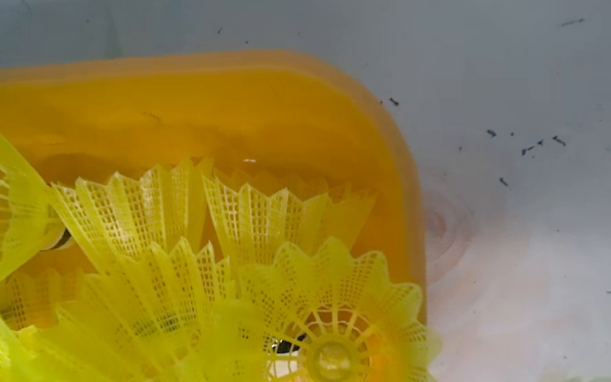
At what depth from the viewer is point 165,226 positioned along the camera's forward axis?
16.1 centimetres

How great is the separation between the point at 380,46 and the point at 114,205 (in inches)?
5.17

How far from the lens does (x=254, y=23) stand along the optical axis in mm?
228

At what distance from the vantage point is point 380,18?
22.0 cm

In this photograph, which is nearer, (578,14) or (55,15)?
(578,14)

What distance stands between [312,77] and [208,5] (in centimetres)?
11.0

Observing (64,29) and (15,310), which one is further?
(64,29)

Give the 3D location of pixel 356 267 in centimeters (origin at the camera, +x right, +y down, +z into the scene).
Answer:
(1.5, 2.2, 13.8)

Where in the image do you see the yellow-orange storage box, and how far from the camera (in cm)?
(126, 86), 16.2 cm

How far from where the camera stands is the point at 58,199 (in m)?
0.161

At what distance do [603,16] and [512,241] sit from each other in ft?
0.308

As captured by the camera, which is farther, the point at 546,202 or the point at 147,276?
the point at 546,202

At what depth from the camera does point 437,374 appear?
0.191m

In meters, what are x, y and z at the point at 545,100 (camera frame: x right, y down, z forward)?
(0.100, -0.034, 0.205)

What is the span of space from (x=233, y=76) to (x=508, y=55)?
124mm

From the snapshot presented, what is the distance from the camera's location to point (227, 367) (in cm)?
13.6

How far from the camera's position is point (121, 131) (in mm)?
191

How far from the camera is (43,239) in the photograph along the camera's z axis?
168 millimetres
